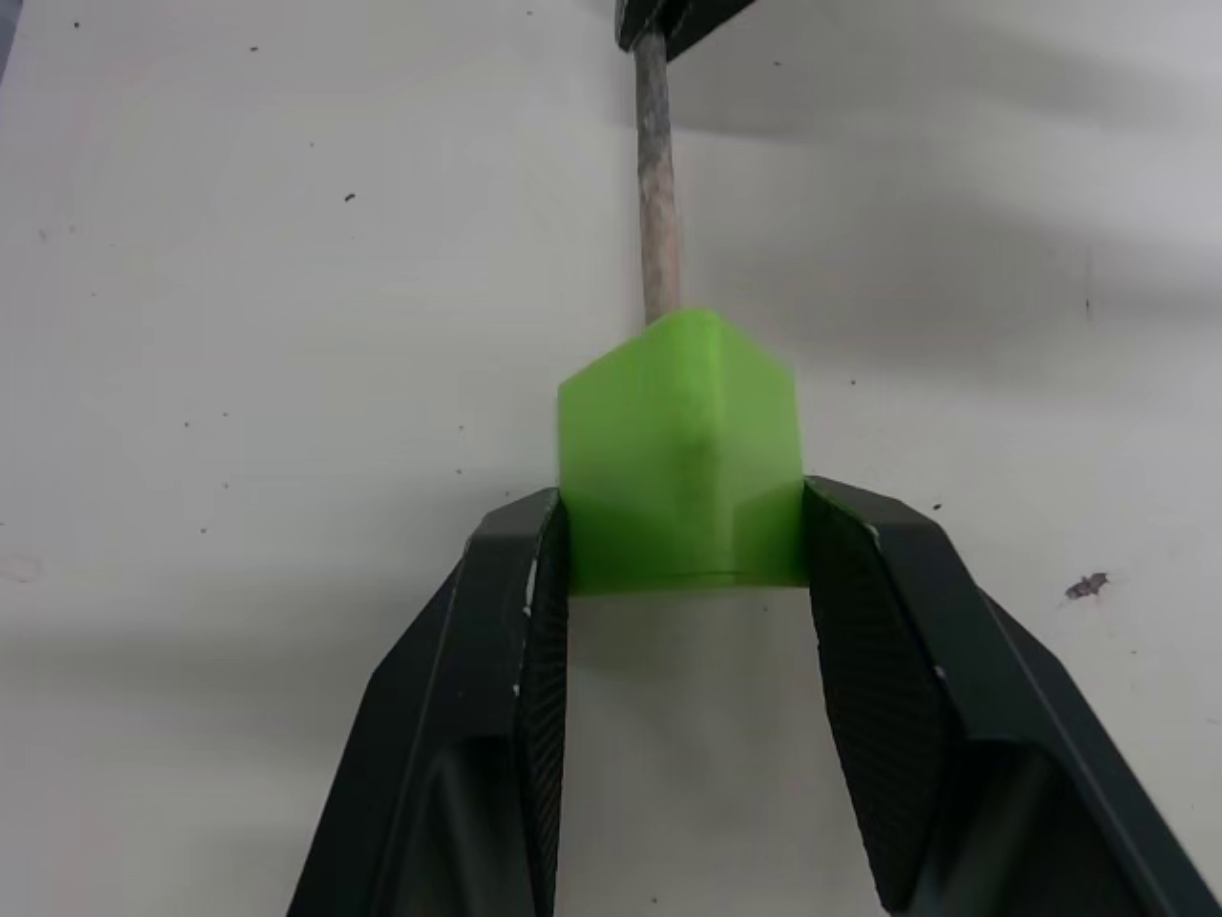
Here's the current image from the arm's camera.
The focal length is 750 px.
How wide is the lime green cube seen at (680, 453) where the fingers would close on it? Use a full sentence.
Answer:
The lime green cube seen at (680, 453) is roughly 31 mm across.
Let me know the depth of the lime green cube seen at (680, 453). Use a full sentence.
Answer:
Seen from the camera, the lime green cube seen at (680, 453) lies at a depth of 82 mm.
